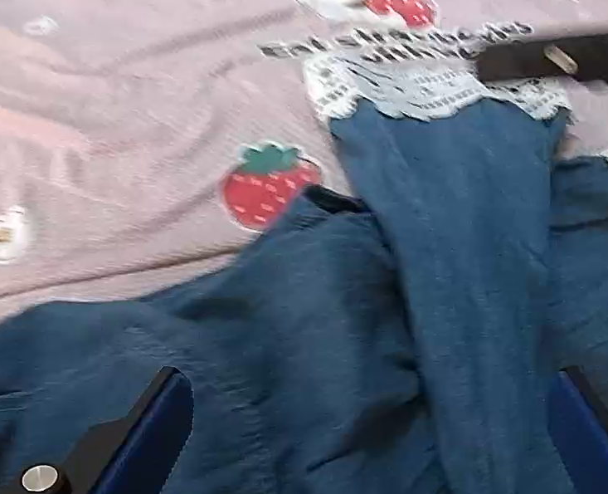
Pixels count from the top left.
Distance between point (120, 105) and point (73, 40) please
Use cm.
12.4
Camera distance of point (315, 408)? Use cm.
18.2
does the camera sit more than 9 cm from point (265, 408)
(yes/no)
Yes.
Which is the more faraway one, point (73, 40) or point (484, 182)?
point (73, 40)
